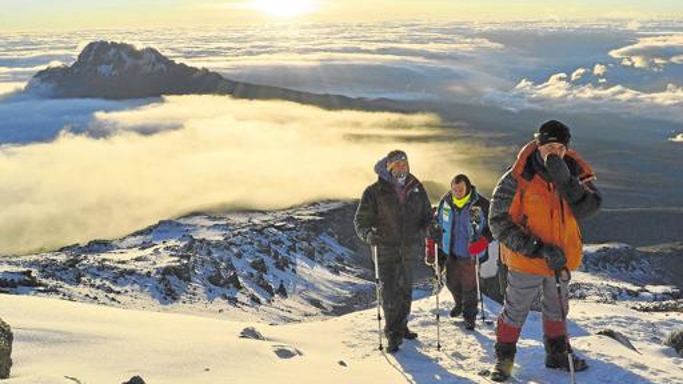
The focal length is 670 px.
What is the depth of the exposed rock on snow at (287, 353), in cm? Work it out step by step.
Edge pixels: (273, 352), (301, 352)
Actual span ≈ 33.3 cm
Span in the image = 301 − 273 = 28 px
Depth = focal length × actual span ÷ span in the image = 670 × 33.3 ÷ 28 = 796.8 cm
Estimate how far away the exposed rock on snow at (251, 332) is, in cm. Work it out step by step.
Edge pixels: (238, 334), (264, 337)
Actual span ≈ 35.6 cm
Span in the image = √((264 − 238)² + (337 − 334)²) = 26 px
Depth = focal length × actual span ÷ span in the image = 670 × 35.6 ÷ 26 = 917.4 cm
